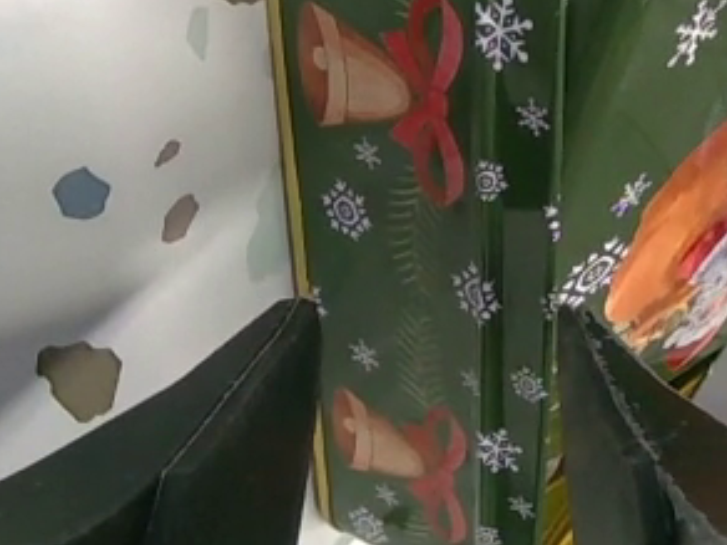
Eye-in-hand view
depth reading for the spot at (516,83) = 13 centimetres
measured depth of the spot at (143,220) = 16 centimetres
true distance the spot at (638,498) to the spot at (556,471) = 10 centimetres
